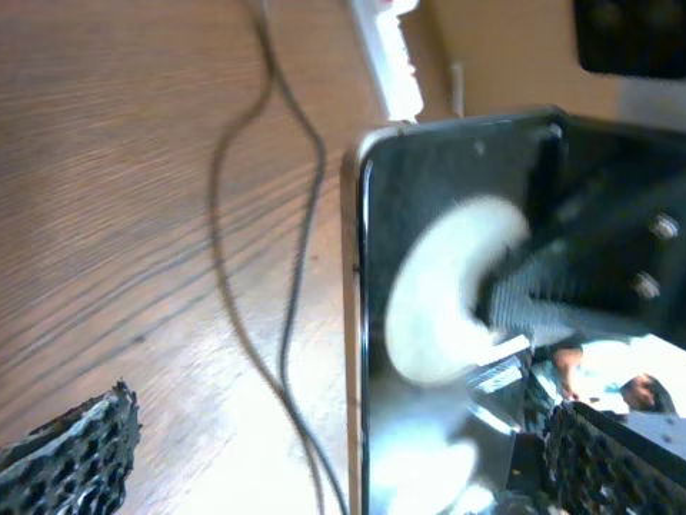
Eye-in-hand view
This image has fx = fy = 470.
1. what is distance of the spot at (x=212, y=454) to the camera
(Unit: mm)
225 millimetres
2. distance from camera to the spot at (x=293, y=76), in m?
0.358 metres
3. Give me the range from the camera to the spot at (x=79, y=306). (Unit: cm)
18.4 centimetres
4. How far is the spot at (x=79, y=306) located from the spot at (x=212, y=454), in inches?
3.8 inches
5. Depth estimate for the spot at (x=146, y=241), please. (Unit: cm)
21.7 centimetres
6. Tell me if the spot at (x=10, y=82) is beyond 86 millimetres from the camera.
yes
